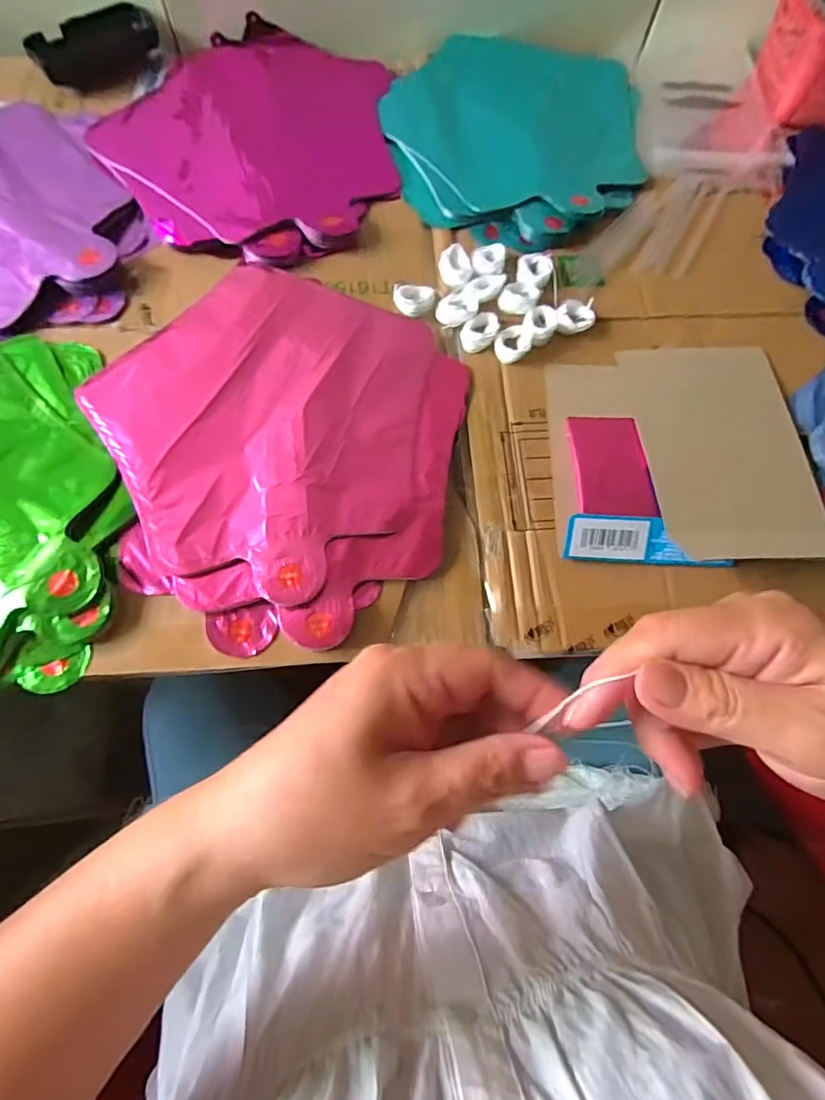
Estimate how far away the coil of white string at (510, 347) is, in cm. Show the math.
Edge pixels: (512, 325), (512, 365)
Physical size ≈ 2.9 cm
Size in the image = 365 − 325 = 40 px
Focal length ≈ 530 px
Depth = focal length × physical size ÷ size in the image = 530 × 2.9 ÷ 40 = 38.4 cm
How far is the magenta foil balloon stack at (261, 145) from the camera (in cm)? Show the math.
Edge pixels: (86, 143), (387, 143)
Physical size ≈ 25.8 cm
Size in the image = 387 − 86 = 301 px
Depth = focal length × physical size ÷ size in the image = 530 × 25.8 ÷ 301 = 45.4 cm
